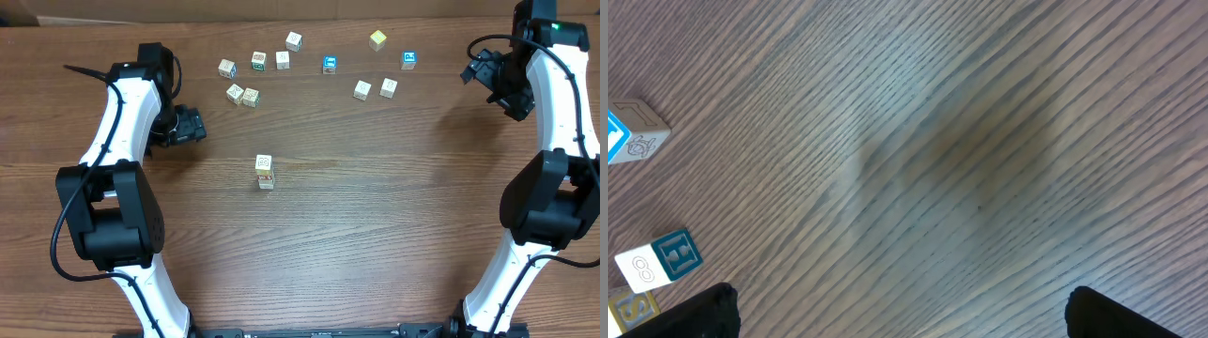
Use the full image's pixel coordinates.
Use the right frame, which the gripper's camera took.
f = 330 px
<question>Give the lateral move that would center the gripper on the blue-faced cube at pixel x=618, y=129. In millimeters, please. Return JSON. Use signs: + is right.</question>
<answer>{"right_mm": -182}</answer>
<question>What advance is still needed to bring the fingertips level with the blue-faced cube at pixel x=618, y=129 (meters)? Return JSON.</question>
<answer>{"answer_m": 0.125}</answer>
